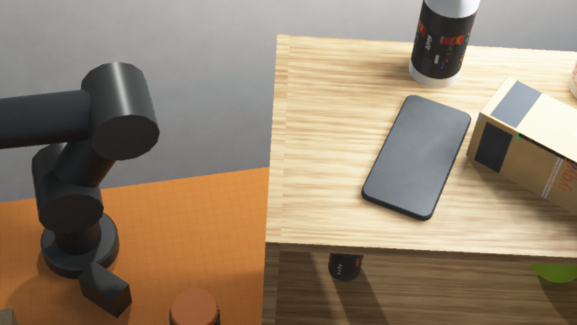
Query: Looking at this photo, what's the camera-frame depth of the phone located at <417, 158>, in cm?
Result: 95.2cm
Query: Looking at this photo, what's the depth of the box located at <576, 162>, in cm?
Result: 87.6cm
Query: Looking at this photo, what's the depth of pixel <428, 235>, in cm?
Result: 90.0cm
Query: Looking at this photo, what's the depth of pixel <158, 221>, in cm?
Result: 154.0cm
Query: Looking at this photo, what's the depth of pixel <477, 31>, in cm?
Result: 177.8cm
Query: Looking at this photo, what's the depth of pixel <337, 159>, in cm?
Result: 95.6cm
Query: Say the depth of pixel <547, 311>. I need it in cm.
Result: 114.8cm
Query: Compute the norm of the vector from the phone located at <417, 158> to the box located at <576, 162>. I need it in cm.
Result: 16.5cm
